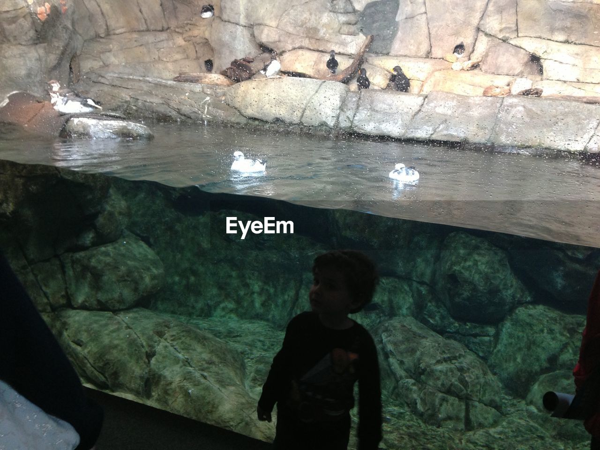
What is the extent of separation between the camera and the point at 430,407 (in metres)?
2.46

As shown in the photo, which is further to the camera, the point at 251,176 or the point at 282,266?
the point at 251,176

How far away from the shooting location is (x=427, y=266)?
264 centimetres

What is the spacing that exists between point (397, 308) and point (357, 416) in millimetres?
936

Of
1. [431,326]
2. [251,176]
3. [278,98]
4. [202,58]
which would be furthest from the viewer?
[202,58]

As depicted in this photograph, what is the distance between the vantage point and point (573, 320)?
2559mm

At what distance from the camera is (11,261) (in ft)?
10.4

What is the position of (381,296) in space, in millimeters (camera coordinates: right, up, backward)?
(431, -374, -2418)

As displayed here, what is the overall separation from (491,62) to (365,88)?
4.30m

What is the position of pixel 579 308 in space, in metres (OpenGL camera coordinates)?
(1.58, -0.47, -2.60)

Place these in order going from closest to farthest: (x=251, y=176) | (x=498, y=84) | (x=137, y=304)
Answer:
(x=137, y=304) → (x=251, y=176) → (x=498, y=84)

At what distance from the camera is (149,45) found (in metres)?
13.1

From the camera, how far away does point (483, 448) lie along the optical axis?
242cm

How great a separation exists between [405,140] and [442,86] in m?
3.76

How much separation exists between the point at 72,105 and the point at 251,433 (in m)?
7.97

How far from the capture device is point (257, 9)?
44.3 ft

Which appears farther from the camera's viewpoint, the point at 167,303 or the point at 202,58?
the point at 202,58

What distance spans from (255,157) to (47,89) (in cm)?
692

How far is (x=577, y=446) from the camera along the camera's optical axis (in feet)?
7.84

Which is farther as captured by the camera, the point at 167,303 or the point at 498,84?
the point at 498,84

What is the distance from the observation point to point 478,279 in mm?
2658

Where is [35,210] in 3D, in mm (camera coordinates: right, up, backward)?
(-1857, 104, -3227)

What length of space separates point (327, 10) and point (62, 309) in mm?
12843
